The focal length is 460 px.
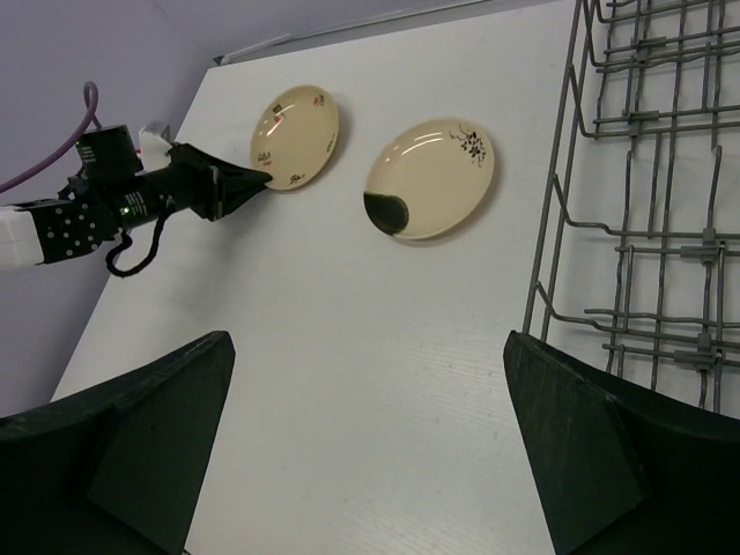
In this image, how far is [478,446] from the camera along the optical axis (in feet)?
1.225

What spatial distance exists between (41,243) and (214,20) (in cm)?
54.5

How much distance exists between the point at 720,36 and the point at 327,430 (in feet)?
1.667

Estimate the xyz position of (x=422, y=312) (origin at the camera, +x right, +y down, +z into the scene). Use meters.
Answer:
(0.055, 0.036, 0.446)

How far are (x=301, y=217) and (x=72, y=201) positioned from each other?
9.86 inches

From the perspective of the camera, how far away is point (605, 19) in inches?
18.05

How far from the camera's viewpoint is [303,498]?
0.435 m

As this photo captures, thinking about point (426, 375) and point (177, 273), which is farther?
point (177, 273)

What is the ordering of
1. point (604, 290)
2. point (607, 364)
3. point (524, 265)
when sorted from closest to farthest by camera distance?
point (607, 364) < point (604, 290) < point (524, 265)

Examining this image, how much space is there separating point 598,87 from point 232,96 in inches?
23.12

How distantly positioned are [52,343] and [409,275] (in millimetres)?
644

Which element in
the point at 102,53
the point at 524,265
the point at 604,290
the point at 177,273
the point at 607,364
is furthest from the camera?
the point at 102,53

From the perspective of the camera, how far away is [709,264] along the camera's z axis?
0.337 meters

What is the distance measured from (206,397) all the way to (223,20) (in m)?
0.838

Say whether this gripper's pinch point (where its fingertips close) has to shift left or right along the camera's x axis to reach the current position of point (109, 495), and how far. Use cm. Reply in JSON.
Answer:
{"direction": "left", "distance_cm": 4.6}

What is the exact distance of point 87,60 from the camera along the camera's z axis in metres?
0.734

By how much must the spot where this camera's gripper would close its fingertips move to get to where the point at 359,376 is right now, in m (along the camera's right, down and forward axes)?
(-0.007, 0.080, 0.307)

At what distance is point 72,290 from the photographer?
2.508 feet

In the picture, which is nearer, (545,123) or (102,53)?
(545,123)

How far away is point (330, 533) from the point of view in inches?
16.11

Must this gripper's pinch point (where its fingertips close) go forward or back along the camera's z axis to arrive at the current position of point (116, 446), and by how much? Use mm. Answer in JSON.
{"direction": "back", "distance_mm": 67}

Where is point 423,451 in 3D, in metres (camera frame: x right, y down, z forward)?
(0.050, 0.153, 0.395)

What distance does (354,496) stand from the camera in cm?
41.1

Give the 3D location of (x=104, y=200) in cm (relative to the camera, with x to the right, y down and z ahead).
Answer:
(-28.5, -8.2, 49.2)

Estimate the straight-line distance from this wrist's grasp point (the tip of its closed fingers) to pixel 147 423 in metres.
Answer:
0.073

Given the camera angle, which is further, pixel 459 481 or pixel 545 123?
pixel 545 123

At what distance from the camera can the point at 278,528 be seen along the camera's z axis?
0.437 meters
